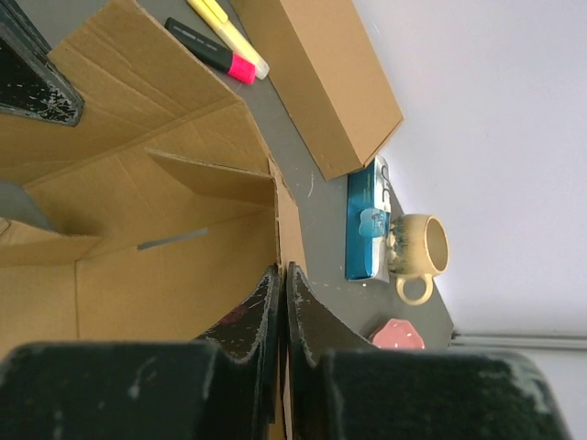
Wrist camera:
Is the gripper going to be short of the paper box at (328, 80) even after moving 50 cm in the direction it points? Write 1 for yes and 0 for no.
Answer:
0
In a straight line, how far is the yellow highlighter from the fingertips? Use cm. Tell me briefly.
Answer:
About 35.1 cm straight-line.
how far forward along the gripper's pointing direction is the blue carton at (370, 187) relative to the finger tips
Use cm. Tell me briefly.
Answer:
About 29.3 cm, forward only.
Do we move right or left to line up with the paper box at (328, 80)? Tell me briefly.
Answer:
Right, that's it.
